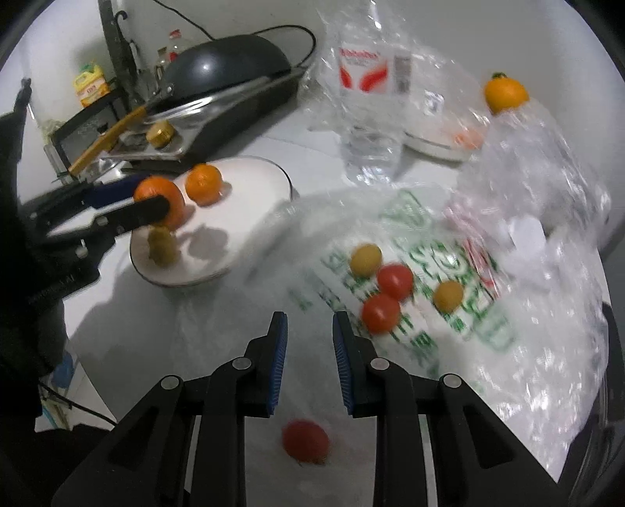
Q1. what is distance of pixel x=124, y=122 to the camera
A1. 28.2 centimeters

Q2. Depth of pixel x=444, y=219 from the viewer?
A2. 17.5 centimeters

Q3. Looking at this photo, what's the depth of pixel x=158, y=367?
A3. 15.2 centimeters

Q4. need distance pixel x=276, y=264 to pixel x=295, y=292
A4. 2.7 centimeters

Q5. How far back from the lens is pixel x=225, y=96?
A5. 30.6 centimeters

